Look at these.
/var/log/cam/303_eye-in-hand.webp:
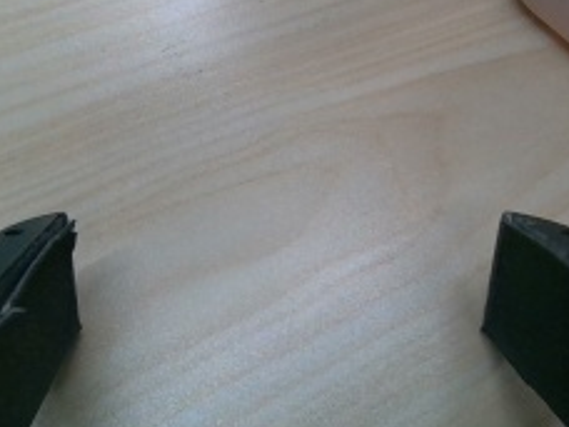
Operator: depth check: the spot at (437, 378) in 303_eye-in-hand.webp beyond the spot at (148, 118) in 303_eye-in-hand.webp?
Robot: no
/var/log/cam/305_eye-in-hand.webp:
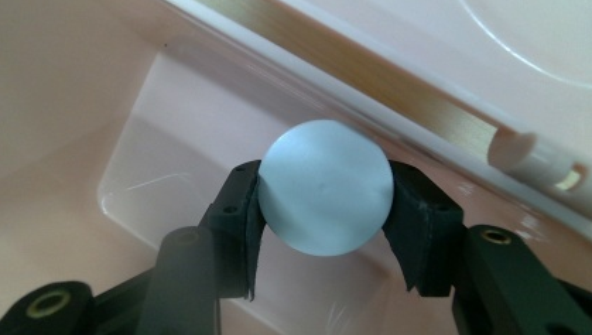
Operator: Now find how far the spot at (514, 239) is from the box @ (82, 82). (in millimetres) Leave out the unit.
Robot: 205
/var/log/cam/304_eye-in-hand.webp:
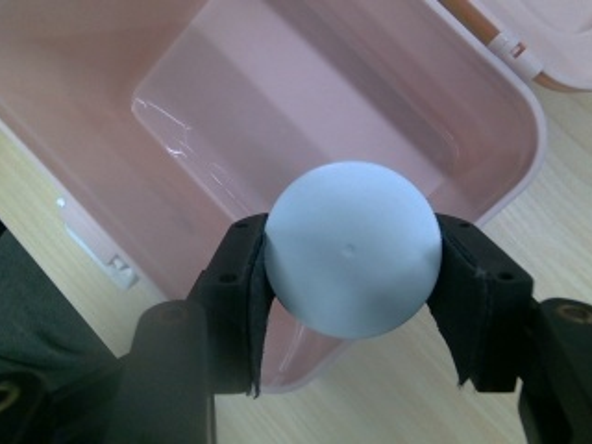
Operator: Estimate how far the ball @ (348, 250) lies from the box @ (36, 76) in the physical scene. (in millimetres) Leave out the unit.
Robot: 215
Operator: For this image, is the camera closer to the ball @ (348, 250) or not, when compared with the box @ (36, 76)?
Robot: yes
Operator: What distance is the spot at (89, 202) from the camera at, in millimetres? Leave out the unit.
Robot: 180
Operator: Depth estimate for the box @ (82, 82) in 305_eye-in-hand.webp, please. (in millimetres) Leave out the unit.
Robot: 169
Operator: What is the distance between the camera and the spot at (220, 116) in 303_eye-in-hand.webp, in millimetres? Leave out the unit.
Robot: 127
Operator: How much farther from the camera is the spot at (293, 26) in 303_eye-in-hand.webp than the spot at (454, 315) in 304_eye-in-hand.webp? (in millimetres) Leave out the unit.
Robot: 59
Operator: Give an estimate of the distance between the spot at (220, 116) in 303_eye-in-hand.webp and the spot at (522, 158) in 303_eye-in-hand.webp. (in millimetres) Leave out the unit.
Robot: 70
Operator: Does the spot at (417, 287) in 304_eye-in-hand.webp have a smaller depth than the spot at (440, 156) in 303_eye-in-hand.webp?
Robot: yes
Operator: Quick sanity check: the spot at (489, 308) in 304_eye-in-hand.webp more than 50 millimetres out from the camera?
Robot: yes
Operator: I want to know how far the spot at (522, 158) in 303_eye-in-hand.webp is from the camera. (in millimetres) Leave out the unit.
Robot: 129
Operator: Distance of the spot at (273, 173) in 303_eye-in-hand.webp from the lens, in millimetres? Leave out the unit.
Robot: 121
